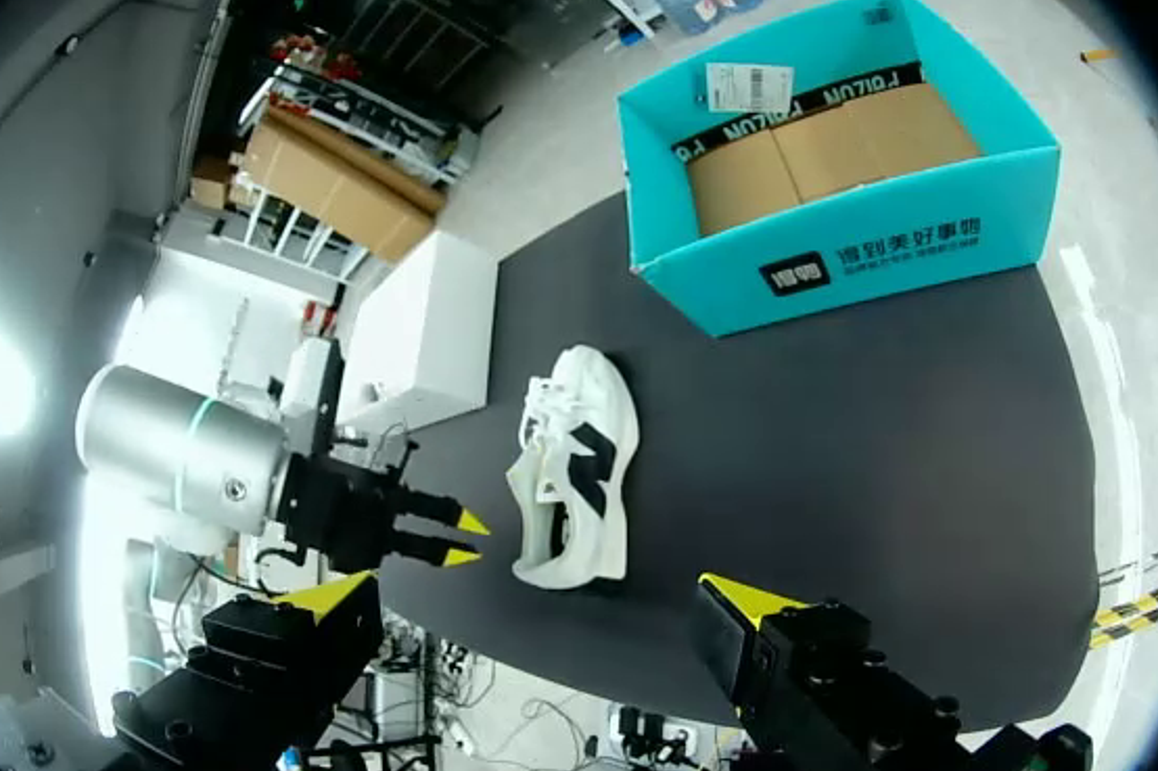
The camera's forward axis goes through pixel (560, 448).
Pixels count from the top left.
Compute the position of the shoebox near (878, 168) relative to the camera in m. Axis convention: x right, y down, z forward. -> (0.369, -0.281, 0.313)
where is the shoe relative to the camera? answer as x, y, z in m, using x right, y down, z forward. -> (0.046, -0.001, 0.485)
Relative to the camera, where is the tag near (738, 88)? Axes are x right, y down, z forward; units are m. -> (0.235, -0.400, 0.371)
